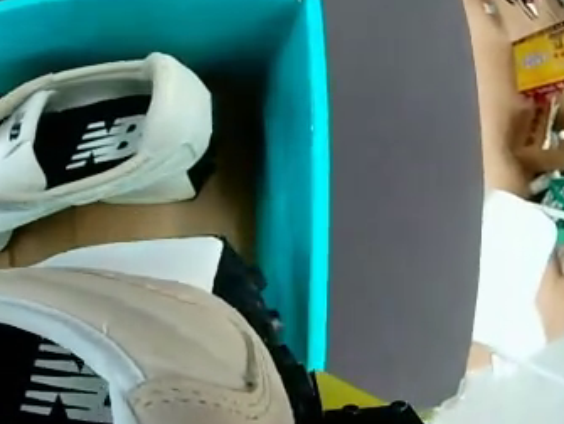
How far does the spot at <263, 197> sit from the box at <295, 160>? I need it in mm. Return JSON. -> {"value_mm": 86}
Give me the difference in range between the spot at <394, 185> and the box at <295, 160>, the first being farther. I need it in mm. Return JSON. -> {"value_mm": 140}
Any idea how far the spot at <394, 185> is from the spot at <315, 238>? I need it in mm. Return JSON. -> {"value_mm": 190}
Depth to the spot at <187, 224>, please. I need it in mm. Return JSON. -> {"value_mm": 266}
